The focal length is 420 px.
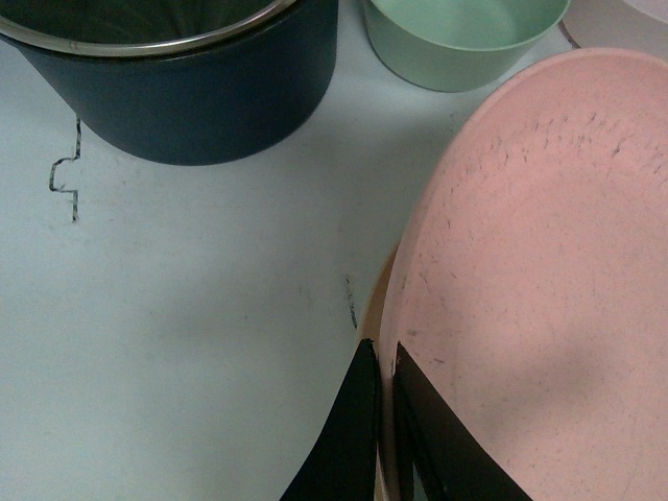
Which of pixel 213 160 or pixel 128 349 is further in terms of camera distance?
pixel 213 160

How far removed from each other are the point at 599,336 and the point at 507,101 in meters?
0.09

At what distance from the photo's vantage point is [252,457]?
0.19 meters

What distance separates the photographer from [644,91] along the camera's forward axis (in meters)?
0.15

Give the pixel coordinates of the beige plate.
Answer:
(377, 299)

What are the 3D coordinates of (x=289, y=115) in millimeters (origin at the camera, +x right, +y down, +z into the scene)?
(-24, -78, 229)

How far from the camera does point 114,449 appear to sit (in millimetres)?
186

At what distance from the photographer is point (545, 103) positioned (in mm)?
140

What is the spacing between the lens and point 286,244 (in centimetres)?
22.3

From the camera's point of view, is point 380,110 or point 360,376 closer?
point 360,376

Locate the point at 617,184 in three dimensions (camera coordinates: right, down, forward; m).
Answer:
(0.114, -0.029, 0.165)

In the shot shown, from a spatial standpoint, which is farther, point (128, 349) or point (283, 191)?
point (283, 191)

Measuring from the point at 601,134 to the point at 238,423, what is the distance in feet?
0.64

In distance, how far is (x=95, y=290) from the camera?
0.21 metres

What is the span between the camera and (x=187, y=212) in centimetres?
22.6

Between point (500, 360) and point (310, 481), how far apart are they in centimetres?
9.2

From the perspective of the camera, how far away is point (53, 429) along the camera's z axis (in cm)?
18.7

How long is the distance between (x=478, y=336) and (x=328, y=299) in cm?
9.6
